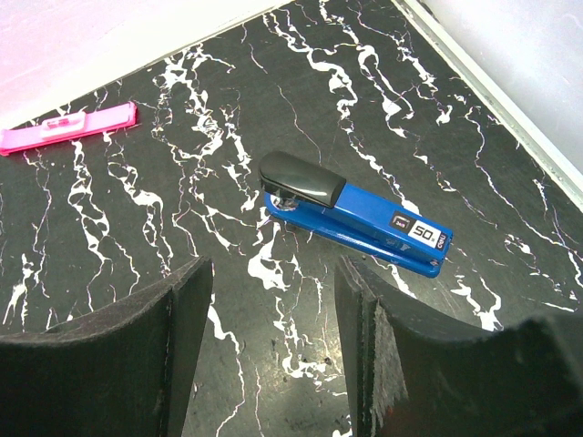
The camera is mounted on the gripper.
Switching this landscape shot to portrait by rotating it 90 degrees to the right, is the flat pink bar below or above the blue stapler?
above
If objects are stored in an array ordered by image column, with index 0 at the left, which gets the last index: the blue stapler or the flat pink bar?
the blue stapler
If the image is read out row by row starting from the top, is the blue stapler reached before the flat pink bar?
no
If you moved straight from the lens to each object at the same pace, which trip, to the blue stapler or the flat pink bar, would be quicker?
the blue stapler
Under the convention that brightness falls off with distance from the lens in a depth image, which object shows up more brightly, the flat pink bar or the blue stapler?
the blue stapler
